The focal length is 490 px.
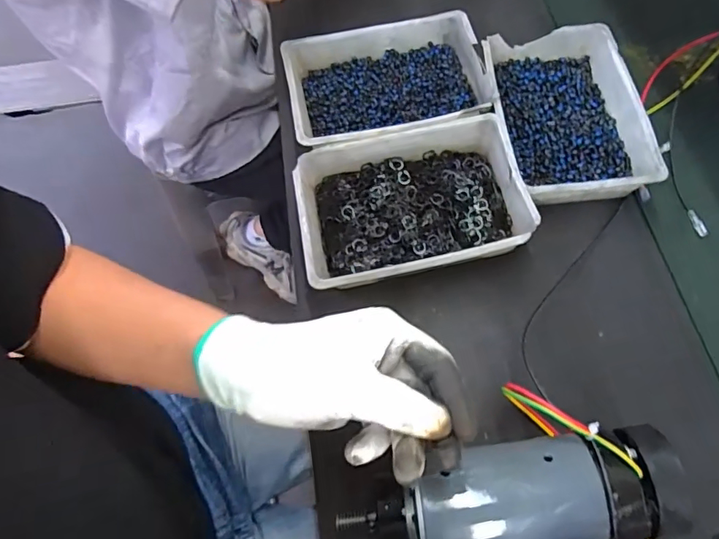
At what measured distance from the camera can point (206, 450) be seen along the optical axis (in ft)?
1.76

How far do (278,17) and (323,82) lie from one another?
0.28m

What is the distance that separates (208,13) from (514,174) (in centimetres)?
40.5

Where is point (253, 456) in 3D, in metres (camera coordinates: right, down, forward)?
(-0.110, 0.197, 0.552)

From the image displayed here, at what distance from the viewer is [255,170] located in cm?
76.0

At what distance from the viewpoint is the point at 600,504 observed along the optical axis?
318 millimetres

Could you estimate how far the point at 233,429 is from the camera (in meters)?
0.55

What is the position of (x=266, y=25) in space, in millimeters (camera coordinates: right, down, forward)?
(-144, -385, 755)

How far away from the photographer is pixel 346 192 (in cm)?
47.0

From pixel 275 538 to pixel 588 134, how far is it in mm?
535

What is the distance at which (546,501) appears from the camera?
0.33 m

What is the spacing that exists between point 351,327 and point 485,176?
24.1cm

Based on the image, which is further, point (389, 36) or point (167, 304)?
point (389, 36)

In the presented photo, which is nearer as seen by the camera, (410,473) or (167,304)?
(410,473)

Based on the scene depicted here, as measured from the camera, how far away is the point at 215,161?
734mm

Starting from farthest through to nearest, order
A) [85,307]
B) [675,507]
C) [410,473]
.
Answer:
[85,307]
[675,507]
[410,473]

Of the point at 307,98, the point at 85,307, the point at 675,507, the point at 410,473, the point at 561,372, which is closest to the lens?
the point at 410,473

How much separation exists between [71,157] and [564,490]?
5.821 feet

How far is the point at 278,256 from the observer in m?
1.02

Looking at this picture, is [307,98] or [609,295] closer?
[609,295]

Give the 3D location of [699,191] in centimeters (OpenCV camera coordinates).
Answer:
(35.2, -8.0, 46.9)

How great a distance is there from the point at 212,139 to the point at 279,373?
0.49 m

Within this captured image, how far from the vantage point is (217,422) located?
0.55m
